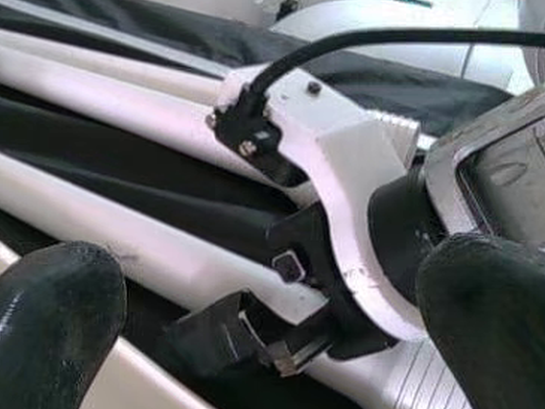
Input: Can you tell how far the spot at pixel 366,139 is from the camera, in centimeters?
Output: 21.8 centimeters
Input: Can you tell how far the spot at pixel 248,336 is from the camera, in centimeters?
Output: 22.4 centimeters
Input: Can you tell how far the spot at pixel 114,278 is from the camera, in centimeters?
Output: 9.4 centimeters
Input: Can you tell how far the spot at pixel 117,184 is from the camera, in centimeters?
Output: 36.4 centimeters
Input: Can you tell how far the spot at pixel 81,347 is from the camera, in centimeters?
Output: 8.0 centimeters
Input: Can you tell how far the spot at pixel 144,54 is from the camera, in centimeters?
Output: 56.7 centimeters
